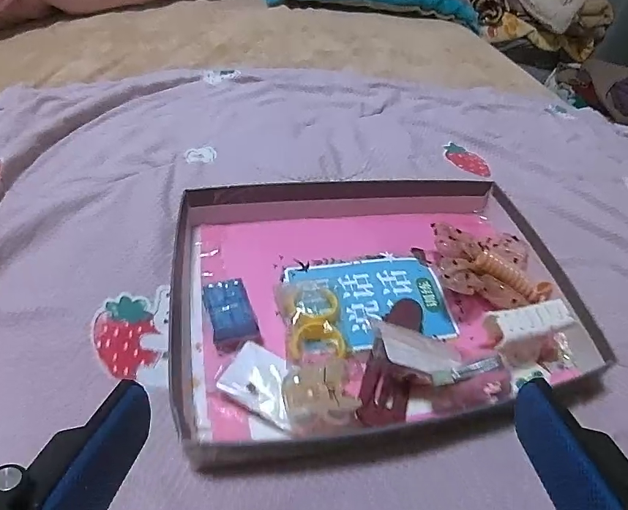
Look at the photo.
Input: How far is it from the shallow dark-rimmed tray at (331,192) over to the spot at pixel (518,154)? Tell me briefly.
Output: Approximately 30.2 cm.
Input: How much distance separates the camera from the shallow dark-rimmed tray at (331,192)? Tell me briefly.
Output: Depth: 39.9 cm.
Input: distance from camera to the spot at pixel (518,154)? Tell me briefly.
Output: Roughly 54.2 cm.
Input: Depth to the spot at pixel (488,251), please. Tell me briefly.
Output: That's 33.4 cm.
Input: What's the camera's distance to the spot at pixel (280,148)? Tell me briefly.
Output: I'd estimate 48.4 cm.
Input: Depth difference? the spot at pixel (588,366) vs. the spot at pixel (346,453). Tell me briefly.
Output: Roughly 4.8 cm.
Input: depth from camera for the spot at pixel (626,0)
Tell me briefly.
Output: It's 135.0 cm away.
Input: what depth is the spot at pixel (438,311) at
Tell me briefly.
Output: Roughly 34.1 cm.
